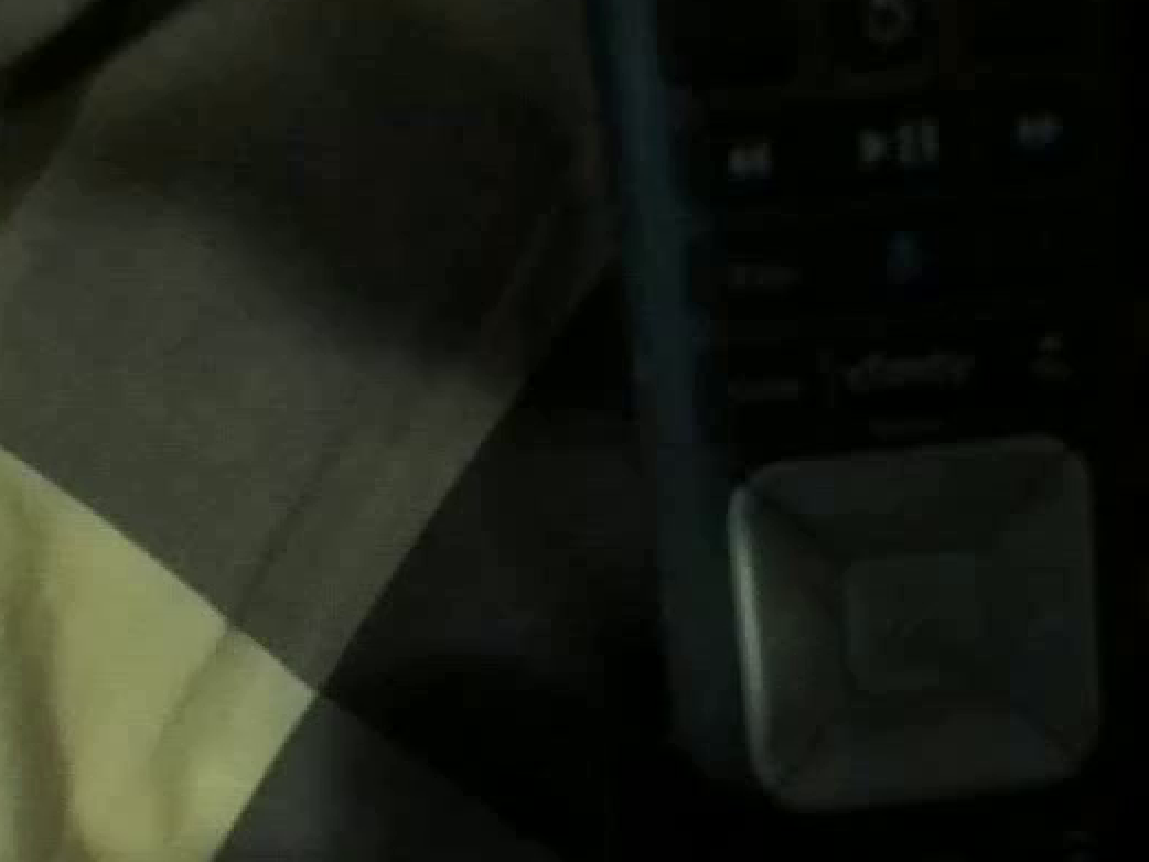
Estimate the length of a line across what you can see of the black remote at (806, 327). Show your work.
Actual span ~ 4.1 cm
Opposite edges: (633, 329), (1112, 324)
Span in the image = sqrt((1112 - 633)**2 + (329 - 324)**2) = 479 px
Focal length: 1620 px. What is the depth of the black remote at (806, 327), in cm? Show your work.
Distance from the camera = focal length * actual span / span in the image = 1620 * 4.1 / 479 = 13.9 cm
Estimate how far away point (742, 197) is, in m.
0.134
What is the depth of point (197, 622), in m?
0.203
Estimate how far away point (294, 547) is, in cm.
19.8
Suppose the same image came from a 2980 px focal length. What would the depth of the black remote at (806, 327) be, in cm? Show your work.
Distance from the camera = focal length * actual span / span in the image = 2980 * 4.1 / 479 = 25.5 cm
